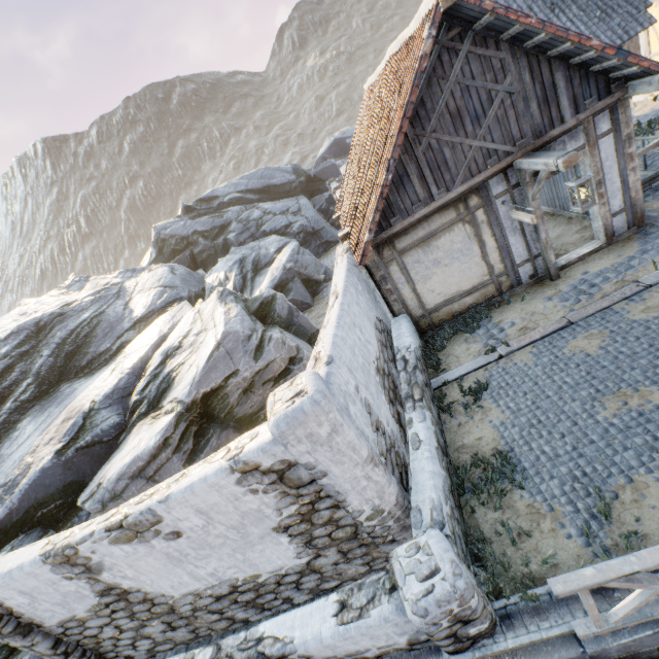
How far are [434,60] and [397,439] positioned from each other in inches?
256

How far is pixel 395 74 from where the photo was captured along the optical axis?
22.4ft

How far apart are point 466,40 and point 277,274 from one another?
35.7 ft

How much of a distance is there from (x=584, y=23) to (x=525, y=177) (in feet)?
25.8

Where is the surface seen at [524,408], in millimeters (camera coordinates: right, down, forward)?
(3357, 1355, 5668)

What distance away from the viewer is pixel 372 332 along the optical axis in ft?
21.6

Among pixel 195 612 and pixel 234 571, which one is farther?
pixel 195 612

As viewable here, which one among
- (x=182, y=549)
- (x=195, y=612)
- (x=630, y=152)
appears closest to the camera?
(x=182, y=549)

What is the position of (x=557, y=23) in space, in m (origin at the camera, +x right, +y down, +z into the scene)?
(6.99, -9.39, 10.10)

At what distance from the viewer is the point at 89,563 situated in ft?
14.6

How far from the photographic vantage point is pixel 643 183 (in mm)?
8375

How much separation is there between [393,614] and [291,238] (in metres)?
19.7

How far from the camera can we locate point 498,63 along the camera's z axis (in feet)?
19.1

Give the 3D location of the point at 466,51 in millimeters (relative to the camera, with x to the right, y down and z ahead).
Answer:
(2383, -4810, 5711)

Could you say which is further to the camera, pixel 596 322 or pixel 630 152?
pixel 630 152

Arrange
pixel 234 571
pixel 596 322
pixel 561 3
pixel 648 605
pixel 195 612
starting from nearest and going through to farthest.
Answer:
1. pixel 648 605
2. pixel 234 571
3. pixel 195 612
4. pixel 596 322
5. pixel 561 3

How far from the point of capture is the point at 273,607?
517 cm

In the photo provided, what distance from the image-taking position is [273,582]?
4.86m

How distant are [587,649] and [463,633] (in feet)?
3.84

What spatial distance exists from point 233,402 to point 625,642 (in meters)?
7.20

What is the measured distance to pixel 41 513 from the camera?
338 inches

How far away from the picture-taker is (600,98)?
20.1 feet

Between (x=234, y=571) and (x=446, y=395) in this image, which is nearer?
(x=234, y=571)
